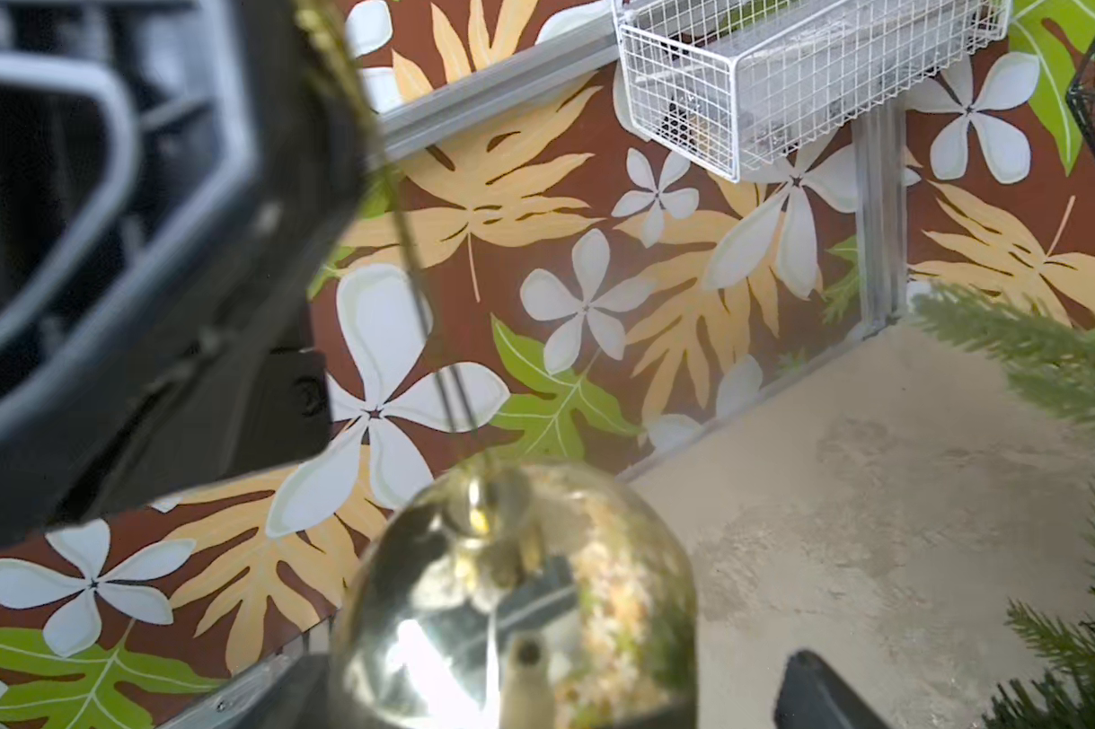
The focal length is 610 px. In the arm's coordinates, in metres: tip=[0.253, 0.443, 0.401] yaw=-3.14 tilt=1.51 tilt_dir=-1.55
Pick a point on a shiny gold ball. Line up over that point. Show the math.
Shiny gold ball: pixel (512, 663)
Where the gripper would land: (557, 689)
Gap right in the picture ≈ 0.003 m
Gap up in the picture ≈ -0.014 m, ignoring height (the point only appears above the landing spot because of the viewpoint)
Picture right, in the arm's axes = (cos(yaw), sin(yaw)) = (cos(-3.14), sin(-3.14)) = (-1.000, -0.002)
Picture up, in the arm's axes = (-sin(yaw), cos(yaw)) = (0.002, -1.000)
Move = gap right * picture right + gap up * picture up = 0.003 * (-1.000, -0.002) + (-0.014) * (0.002, -1.000) = (-0.003, 0.014) m
Goal = tip + move = (0.253, 0.443) + (-0.003, 0.014) = (0.250, 0.457) m
Distance to move = sqrt((-0.003)^2 + 0.014^2) = 0.014 m
Lined up already (within 0.02 m)? 0.014 < 0.02, so yes
